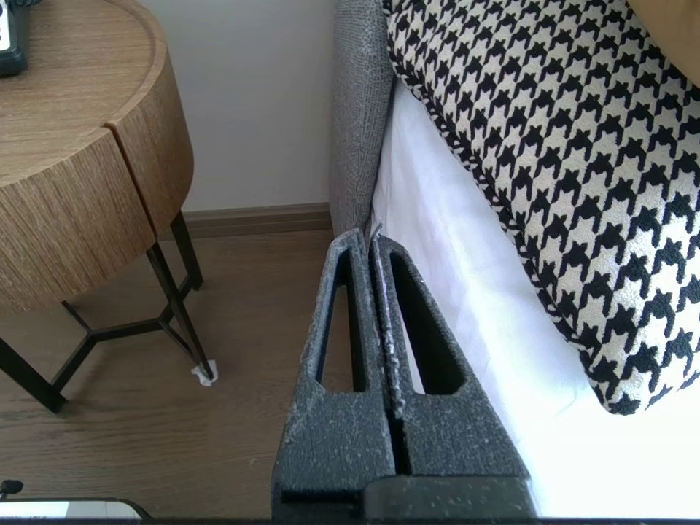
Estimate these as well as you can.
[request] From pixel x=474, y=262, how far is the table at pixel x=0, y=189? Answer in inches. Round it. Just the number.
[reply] 13
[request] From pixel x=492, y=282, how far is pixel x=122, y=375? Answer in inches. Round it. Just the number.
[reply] 30
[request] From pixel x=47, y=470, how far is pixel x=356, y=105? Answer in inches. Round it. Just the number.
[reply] 29
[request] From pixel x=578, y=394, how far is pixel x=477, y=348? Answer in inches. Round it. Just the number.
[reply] 2
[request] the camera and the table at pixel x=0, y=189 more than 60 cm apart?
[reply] No
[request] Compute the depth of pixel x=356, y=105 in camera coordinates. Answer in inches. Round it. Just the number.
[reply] 18
